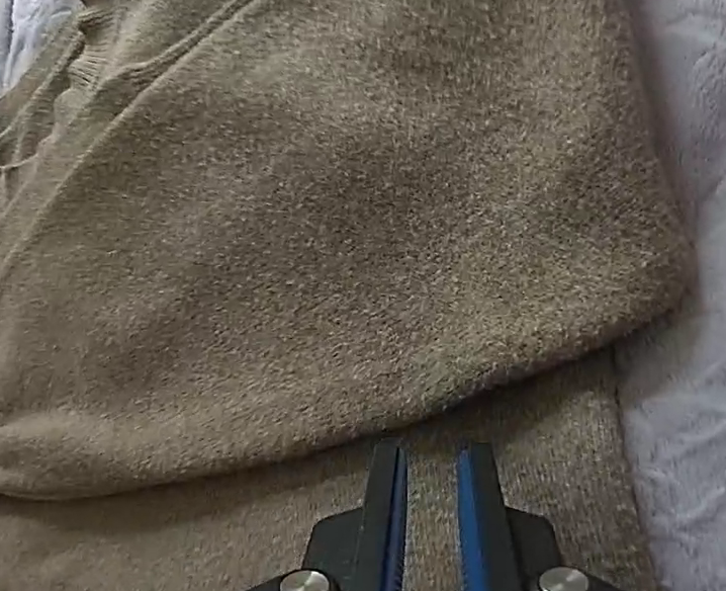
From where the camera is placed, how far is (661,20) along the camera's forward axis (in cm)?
12.0

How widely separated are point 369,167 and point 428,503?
0.082 meters

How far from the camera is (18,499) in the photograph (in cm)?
24.4

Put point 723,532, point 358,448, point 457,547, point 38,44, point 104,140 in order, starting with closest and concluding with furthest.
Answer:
1. point 723,532
2. point 457,547
3. point 358,448
4. point 104,140
5. point 38,44

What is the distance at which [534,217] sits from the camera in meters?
0.126

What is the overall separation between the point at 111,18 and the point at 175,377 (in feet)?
0.515

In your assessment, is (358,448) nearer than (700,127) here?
No

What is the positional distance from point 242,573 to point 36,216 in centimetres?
16.3

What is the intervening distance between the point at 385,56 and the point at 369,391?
83 millimetres

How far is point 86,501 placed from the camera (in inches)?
8.52

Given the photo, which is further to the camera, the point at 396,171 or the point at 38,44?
the point at 38,44

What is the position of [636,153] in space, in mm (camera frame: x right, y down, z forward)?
(53, -28, 111)

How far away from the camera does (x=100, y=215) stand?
20.8 centimetres

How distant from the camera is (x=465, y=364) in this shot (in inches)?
5.15

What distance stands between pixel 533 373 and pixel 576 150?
0.047 metres

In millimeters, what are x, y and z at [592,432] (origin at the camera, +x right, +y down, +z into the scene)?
(45, 27, 115)

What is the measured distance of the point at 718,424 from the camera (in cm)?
10.6

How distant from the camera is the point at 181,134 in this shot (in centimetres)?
18.8

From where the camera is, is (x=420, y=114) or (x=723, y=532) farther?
(x=420, y=114)

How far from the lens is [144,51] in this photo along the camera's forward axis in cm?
21.0

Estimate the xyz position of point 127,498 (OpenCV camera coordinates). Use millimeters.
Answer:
(-85, 71, 202)

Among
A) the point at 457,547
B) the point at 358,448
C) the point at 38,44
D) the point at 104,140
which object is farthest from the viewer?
the point at 38,44
